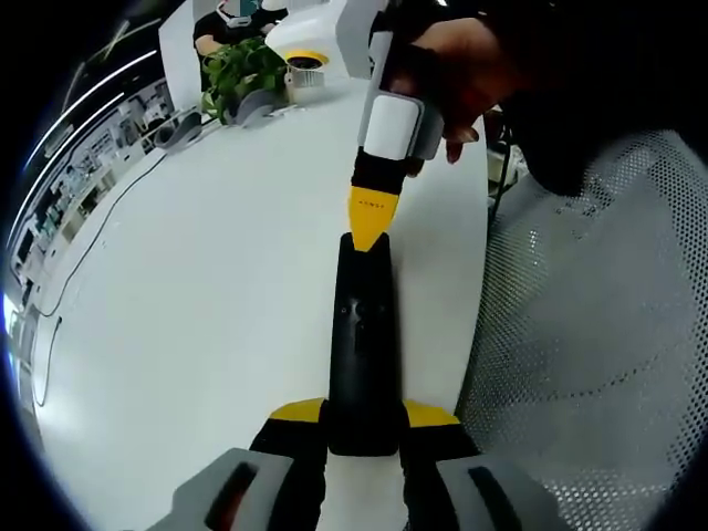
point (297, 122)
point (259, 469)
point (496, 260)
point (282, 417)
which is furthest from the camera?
point (297, 122)

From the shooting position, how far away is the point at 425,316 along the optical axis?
152 mm

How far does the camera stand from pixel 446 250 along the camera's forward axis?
0.599 ft

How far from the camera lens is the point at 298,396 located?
0.125 m

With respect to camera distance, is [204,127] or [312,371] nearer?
[312,371]

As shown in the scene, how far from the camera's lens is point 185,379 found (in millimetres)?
124

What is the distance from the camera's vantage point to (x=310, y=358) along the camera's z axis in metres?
0.138

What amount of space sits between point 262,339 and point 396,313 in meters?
0.092

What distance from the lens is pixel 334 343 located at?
0.133m

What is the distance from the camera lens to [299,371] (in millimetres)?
133

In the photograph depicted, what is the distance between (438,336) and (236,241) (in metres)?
0.191

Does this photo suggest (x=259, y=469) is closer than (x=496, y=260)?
Yes

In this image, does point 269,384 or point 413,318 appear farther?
point 413,318

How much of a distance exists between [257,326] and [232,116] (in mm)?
561

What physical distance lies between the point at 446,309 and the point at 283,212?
0.560ft

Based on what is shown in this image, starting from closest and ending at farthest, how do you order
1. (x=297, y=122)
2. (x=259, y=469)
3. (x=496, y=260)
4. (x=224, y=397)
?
(x=259, y=469) → (x=224, y=397) → (x=496, y=260) → (x=297, y=122)

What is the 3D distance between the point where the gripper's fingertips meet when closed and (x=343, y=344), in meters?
0.019

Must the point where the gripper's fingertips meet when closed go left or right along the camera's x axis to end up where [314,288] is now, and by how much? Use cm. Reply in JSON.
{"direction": "left", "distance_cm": 3.3}

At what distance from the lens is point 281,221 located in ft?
0.670

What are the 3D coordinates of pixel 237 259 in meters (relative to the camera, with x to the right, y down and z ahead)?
(-0.111, -0.021, 0.181)

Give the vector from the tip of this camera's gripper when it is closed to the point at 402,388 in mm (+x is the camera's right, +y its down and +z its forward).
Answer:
(24, 11, 3)

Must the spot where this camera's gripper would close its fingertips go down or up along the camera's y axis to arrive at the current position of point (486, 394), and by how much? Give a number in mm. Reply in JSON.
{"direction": "down", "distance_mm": 20}

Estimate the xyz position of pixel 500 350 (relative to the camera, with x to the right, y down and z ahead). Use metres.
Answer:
(0.091, 0.044, 0.134)

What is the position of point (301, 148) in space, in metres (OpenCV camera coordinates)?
(-0.093, -0.197, 0.291)

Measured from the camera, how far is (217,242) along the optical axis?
0.194 metres

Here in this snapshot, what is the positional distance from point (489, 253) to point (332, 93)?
2.203 feet

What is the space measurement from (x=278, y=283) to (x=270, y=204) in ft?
0.342
